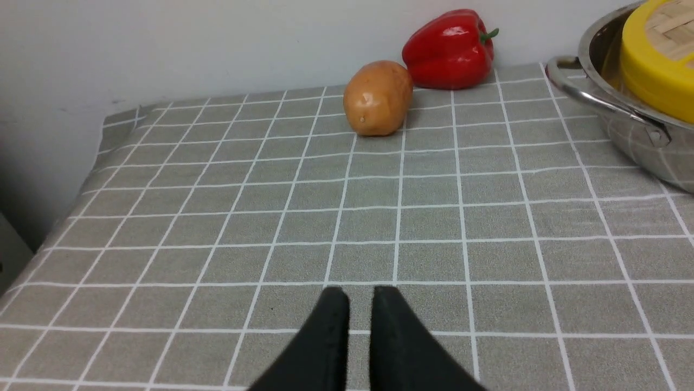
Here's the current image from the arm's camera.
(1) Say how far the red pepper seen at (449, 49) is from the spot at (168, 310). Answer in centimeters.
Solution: The distance is about 34.3 cm.
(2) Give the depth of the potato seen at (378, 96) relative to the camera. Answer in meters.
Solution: Around 0.428 m.
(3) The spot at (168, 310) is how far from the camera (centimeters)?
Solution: Depth: 32.8 cm.
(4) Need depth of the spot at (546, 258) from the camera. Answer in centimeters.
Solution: Roughly 31.8 cm.
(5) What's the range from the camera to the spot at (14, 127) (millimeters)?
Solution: 654 mm, roughly.
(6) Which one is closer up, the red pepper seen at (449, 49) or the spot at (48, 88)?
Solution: The red pepper seen at (449, 49).
